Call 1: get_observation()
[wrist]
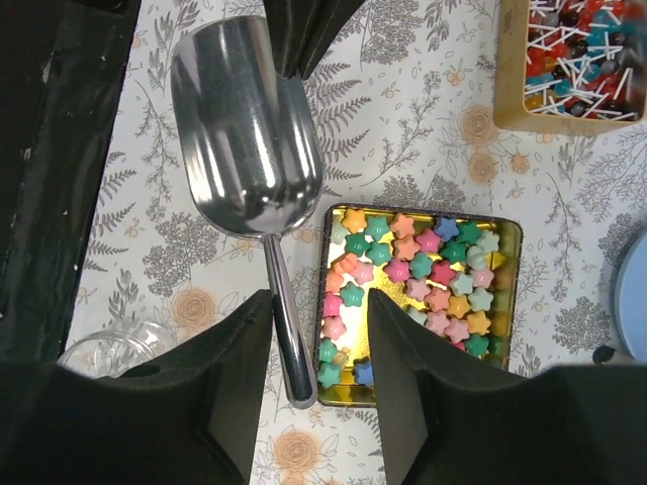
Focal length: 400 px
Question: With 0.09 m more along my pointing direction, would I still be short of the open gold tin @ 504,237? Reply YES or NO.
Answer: YES

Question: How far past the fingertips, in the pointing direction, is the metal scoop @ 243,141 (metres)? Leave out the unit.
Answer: 0.051

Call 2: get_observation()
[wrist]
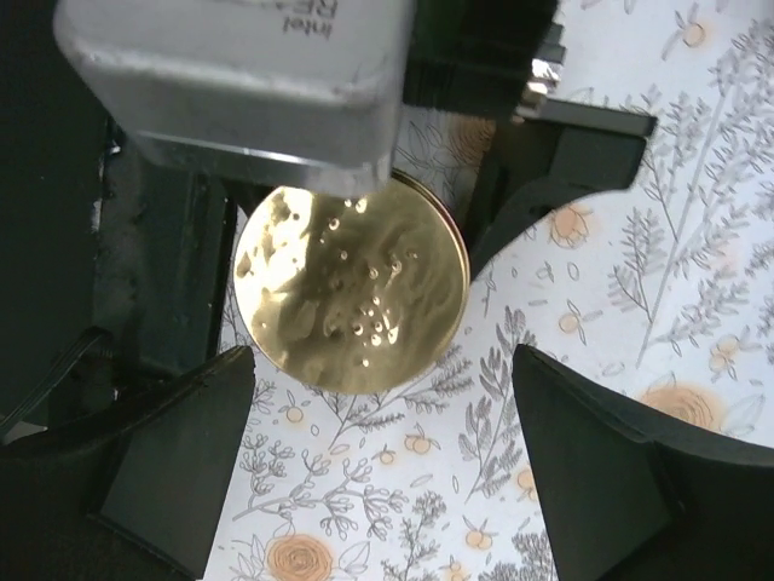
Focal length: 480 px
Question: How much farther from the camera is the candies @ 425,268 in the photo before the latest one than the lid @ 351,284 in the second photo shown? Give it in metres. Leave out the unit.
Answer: 0.192

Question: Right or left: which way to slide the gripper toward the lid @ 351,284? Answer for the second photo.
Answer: left

